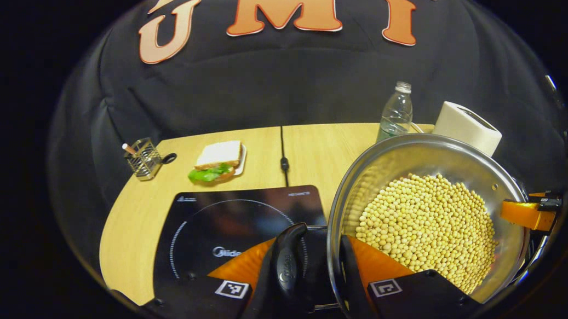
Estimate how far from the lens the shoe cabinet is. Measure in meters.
not visible

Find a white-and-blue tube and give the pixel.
not found

Estimate depth: the pot at pixel column 427, row 203. Measure in meters.
0.163

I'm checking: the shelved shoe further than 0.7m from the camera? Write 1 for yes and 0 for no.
no shelved shoe in this image

Do you see a sandwich anywhere? Write 1 for yes and 0 for no.
1

